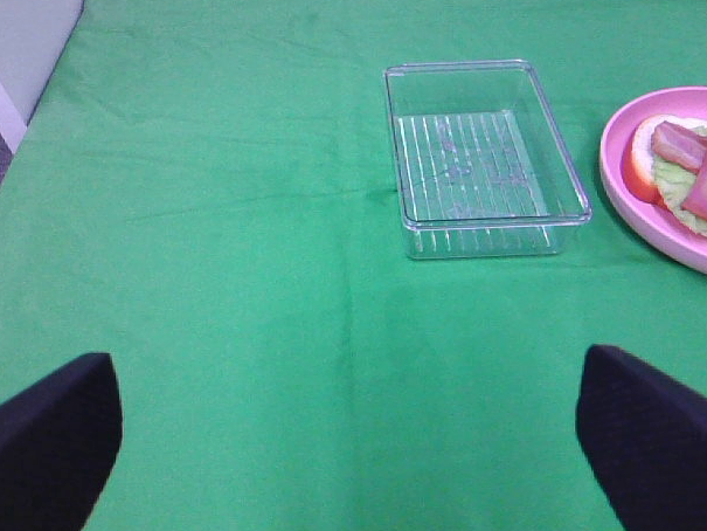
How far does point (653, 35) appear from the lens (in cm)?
62.3

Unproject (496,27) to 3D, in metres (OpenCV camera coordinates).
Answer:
(0.159, -0.265, 0.637)

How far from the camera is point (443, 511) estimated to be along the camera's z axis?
13.40 inches

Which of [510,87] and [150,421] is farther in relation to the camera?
[510,87]

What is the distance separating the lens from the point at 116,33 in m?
0.64

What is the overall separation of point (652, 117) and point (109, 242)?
471 millimetres

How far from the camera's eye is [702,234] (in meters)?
0.44

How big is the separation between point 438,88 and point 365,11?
0.19 m

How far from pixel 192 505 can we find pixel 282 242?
19.7cm

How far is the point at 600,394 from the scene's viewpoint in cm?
11.4

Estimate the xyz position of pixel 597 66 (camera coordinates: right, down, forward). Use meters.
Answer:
(0.251, -0.205, 0.590)

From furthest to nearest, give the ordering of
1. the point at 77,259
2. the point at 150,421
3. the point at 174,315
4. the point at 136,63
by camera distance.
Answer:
the point at 136,63
the point at 77,259
the point at 174,315
the point at 150,421

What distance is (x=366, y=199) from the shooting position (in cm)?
48.3

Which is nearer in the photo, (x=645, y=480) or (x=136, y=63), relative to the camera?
(x=645, y=480)

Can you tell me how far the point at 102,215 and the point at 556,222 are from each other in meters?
0.36

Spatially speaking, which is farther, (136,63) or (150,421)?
(136,63)

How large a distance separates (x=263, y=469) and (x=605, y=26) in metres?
0.58

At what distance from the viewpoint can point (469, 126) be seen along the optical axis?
537 millimetres

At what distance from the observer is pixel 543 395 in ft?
1.25

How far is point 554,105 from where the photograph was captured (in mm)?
554

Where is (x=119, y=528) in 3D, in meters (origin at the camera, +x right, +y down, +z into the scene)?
(-0.132, 0.148, 0.336)

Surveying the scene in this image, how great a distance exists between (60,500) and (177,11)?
0.67 m

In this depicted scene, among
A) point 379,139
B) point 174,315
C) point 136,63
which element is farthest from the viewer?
point 136,63
